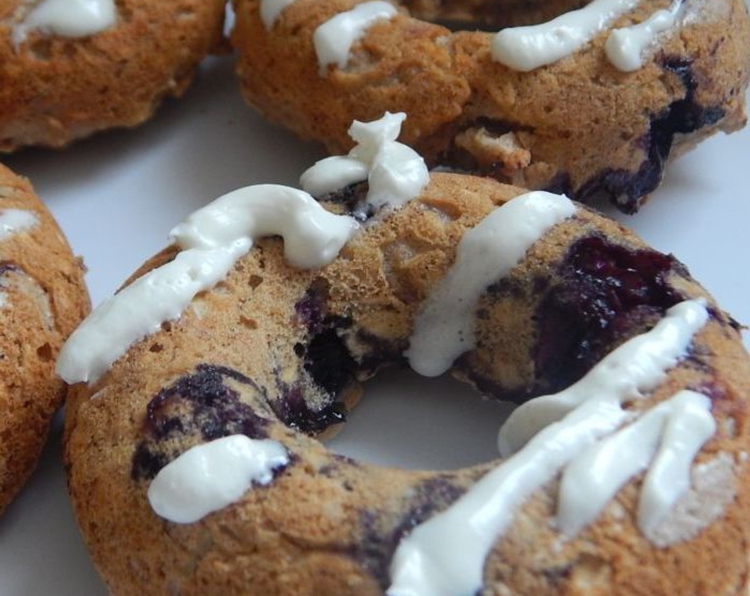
length estimate for the dark purple blueberry at (598,306) (millimeters): 19
the white icing drizzle at (202,267) width (real) (millimeters): 8
Distance (the white icing drizzle at (202,267), the dark purple blueberry at (598,306)) (millimeters): 45
